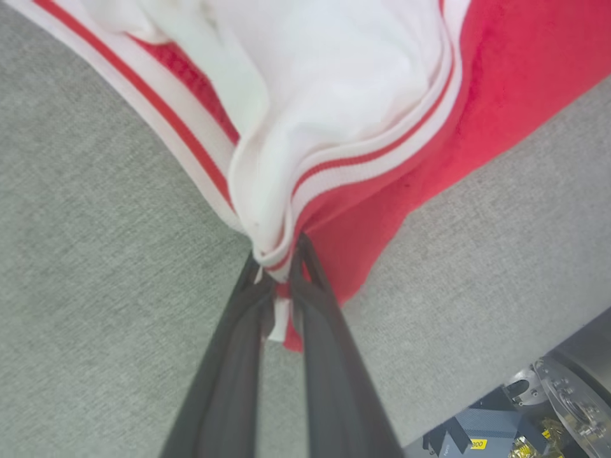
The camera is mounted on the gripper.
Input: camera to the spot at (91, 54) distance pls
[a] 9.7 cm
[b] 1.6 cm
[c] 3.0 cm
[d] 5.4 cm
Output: [a] 9.7 cm
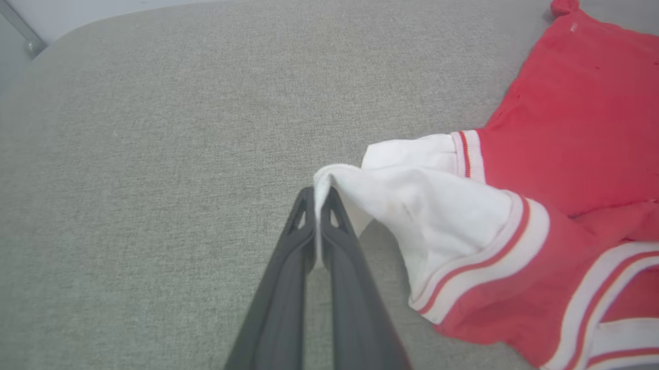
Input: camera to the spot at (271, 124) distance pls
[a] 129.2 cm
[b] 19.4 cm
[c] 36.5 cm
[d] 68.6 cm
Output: [b] 19.4 cm
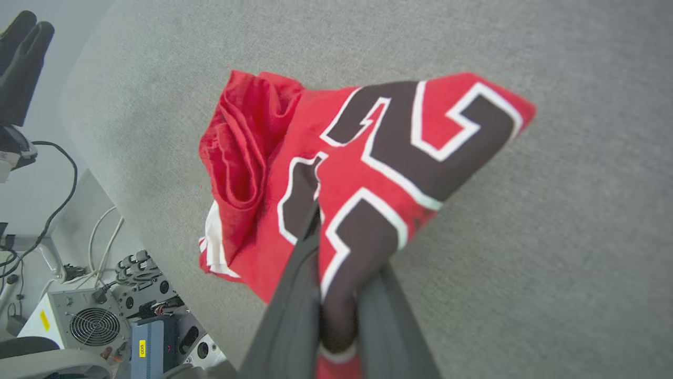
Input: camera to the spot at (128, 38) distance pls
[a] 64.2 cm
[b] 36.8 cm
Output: [b] 36.8 cm
